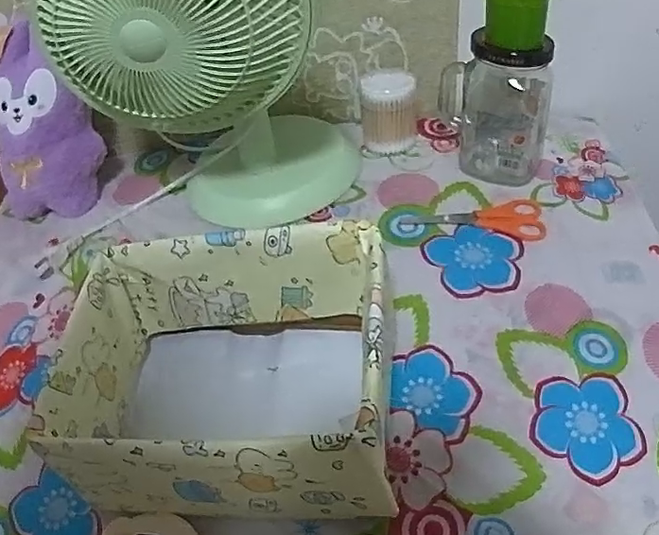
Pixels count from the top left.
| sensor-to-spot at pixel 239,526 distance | 33.9 cm |
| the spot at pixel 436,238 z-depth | 50.1 cm |
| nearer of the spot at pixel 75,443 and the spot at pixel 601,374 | the spot at pixel 75,443 |
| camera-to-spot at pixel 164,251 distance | 38.9 cm |
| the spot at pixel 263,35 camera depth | 37.7 cm |
